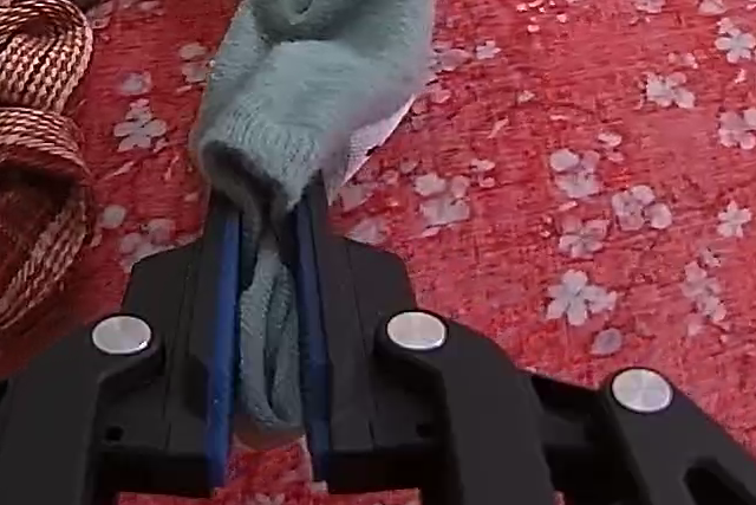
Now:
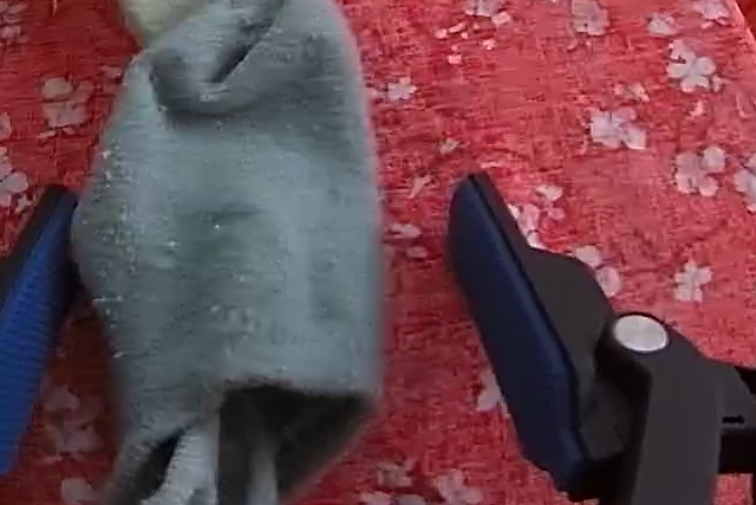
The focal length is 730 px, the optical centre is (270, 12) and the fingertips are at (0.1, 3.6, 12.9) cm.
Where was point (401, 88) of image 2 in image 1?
[487, 50]
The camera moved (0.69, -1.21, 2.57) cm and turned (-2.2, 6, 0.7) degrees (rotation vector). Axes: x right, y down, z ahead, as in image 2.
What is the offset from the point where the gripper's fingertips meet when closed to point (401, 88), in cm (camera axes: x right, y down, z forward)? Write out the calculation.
Same point in image 1: (487, 50)
Lens distortion: small
With the camera's turn undone = (487, 50) rotated by (2.2, -6, -0.7) degrees = (406, 19)
Disparity in y = 19 − 88 = -69 px
Pixels from centre = 19 − 12 = 7 px
Depth = (focal length × move down − pixels from centre × move ahead) / disparity = (730 × (-1.21) − 7 × 2.57) / (-69) = (-883.3 − 17.99) / (-69) = -901.29 / (-69) = 13.1 cm
Right of the camera = (x − centre x) × depth / focal length = (401 − 270) × 13.1 / 730 = 2.4 cm
Down from the camera = (y − centre y) × depth / focal length = (88 − 12) × 13.1 / 730 = 1.4 cm
Offset = (right, down, depth) − fingertips = (2.4, 1.4, 13.1) − (0.1, 3.6, 12.9) = (2.3, -2.2, 0.2) cm
Would closing now pinch that exact spot? no
